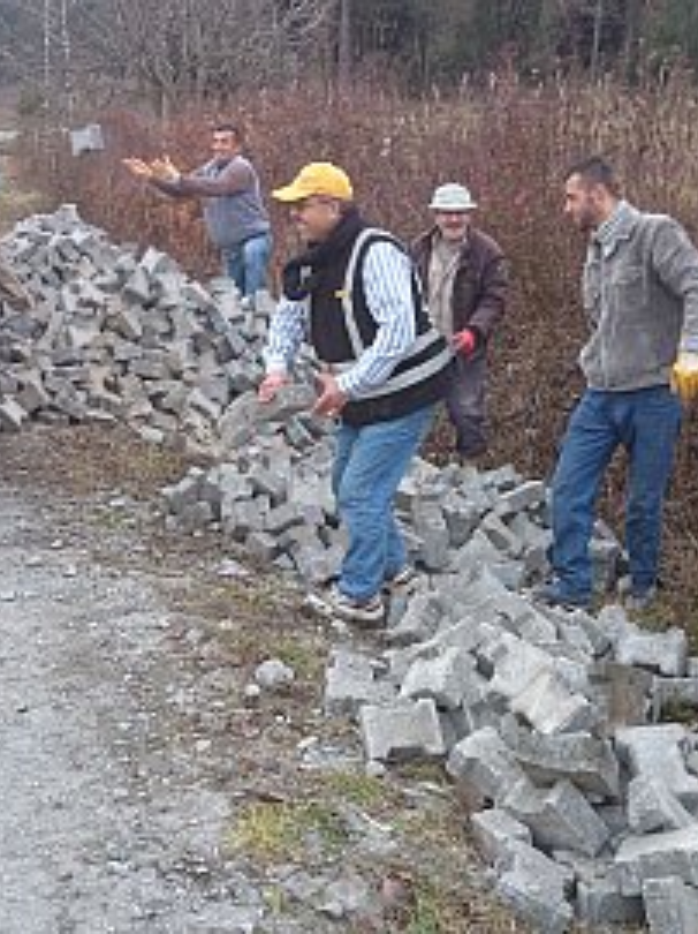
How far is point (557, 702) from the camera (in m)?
3.982
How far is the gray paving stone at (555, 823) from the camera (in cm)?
367.4
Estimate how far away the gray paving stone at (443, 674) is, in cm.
434.8
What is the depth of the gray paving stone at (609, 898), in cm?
343.0
